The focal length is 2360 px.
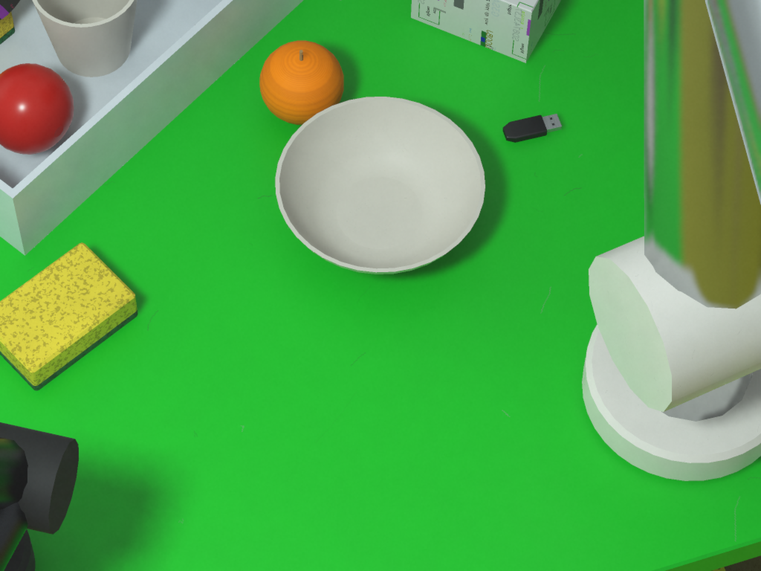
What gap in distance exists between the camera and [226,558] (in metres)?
1.57

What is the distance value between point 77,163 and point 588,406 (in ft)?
1.31

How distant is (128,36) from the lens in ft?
5.73

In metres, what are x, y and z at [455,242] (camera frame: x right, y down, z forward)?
(0.053, -0.030, 1.649)

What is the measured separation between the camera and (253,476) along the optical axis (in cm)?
160.3

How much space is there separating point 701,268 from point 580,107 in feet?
1.11

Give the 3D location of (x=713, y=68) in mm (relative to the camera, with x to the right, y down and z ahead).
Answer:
(187, -122, 1329)

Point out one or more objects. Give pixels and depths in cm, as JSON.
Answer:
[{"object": "sponge", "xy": [62, 315], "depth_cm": 163.2}]

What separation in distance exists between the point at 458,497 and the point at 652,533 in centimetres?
13.2

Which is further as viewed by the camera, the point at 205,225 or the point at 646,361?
the point at 205,225

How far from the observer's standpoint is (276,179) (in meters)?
1.67

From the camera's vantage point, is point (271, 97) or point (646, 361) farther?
point (271, 97)

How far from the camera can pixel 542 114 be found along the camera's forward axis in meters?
1.76

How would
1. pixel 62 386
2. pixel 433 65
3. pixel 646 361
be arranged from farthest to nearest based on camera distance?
pixel 433 65 > pixel 62 386 > pixel 646 361

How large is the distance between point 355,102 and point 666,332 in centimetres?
34.9

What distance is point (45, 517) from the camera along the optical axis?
4.547 feet

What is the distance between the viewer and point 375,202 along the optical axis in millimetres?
1713

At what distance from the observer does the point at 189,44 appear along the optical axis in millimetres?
1702
